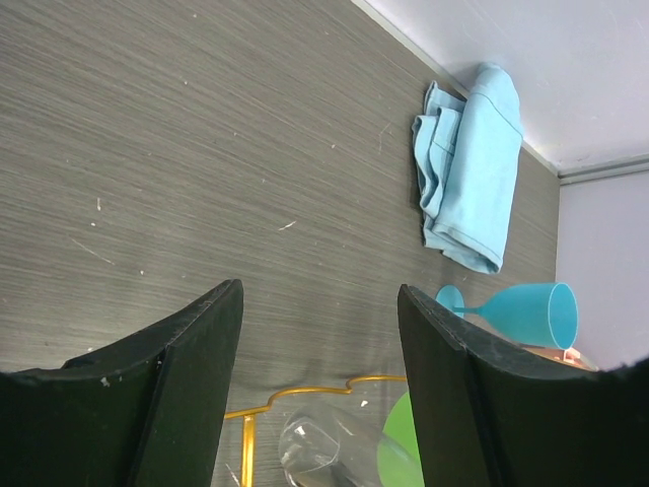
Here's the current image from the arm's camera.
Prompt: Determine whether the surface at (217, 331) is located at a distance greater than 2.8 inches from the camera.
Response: Yes.

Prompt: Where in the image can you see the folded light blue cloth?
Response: (469, 167)

